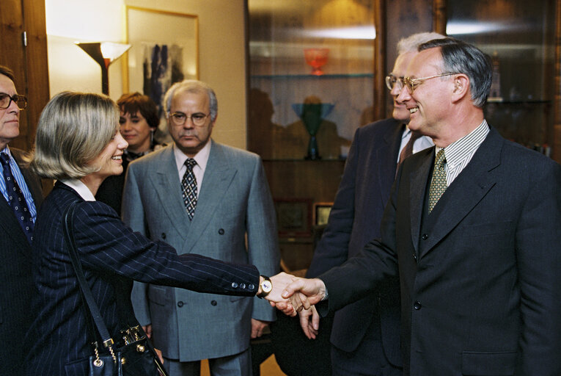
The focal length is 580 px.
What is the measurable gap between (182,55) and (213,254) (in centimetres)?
202

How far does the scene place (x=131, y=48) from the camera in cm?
388

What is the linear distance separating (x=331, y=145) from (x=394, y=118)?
184 centimetres

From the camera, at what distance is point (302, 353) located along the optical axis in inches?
114

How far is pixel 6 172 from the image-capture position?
2236 mm

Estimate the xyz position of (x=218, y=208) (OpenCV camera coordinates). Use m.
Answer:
(-0.28, 0.10, 2.67)

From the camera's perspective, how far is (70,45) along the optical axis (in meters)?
3.46

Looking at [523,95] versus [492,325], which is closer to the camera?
[492,325]

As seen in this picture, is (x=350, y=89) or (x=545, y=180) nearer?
(x=545, y=180)

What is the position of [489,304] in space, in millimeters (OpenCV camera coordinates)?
(621, 345, 1736)

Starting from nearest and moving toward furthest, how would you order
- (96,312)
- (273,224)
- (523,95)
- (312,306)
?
(96,312) < (312,306) < (273,224) < (523,95)

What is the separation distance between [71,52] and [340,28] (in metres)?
1.85

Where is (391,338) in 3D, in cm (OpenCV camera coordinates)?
(44, 59, 230)

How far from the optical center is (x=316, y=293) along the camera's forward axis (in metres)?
2.23

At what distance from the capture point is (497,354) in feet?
5.67

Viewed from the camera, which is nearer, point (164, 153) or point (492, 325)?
point (492, 325)

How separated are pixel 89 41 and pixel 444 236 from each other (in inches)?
106

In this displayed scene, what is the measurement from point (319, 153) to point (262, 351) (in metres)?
1.70

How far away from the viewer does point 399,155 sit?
8.20ft

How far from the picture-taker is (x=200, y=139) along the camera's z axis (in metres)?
2.77

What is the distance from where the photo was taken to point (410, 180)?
2064mm

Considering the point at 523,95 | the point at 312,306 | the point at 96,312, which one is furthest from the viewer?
the point at 523,95

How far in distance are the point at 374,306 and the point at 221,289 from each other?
733 millimetres
